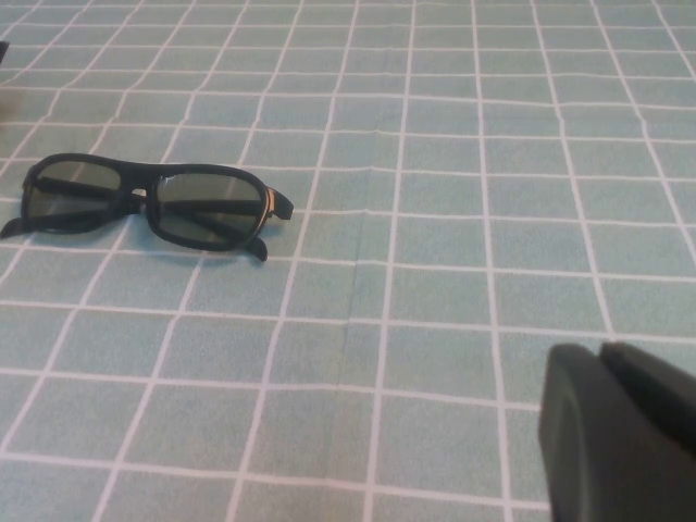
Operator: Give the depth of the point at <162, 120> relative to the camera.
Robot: 45.5 cm
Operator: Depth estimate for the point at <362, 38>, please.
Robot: 53.3 cm
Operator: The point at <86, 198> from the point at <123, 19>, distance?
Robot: 28.3 cm
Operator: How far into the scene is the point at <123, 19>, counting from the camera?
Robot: 58.1 cm
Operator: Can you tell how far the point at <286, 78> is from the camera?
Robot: 49.1 cm
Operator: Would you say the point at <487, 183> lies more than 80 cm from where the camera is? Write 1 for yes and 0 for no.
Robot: 0
